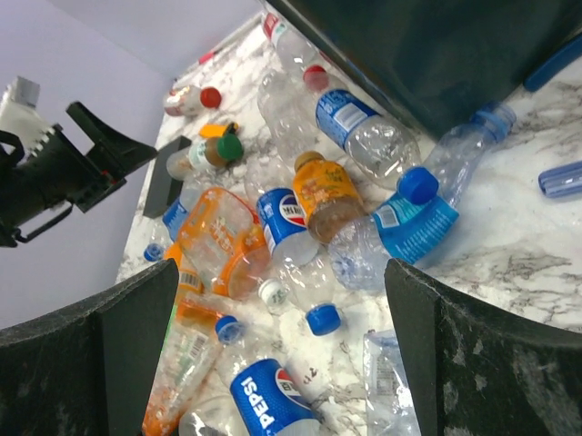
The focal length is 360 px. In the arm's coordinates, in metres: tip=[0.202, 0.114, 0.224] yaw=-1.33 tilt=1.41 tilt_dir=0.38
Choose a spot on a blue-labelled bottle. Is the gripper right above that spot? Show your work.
Blue-labelled bottle: pixel (271, 406)
Where the gripper would land: (461, 332)
Offset right in the image ≈ -0.166 m
Offset up in the image ≈ -0.050 m
Image right, in the arm's axes = (cos(yaw), sin(yaw)) = (cos(-1.33), sin(-1.33)) = (0.238, -0.971)
Image up, in the arm's axes = (-sin(yaw), cos(yaw)) = (0.971, 0.238)
Move = offset right × image right + offset up × image up = -0.166 × (0.238, -0.971) + (-0.050) × (0.971, 0.238) = (-0.088, 0.149) m
Target = tip + move = (0.202, 0.114) + (-0.088, 0.149) = (0.114, 0.263) m
Length of the move = √((-0.088)² + 0.149²) = 0.173 m
Lined up (within 0.02 m)? 0.173 ≥ 0.02, so no
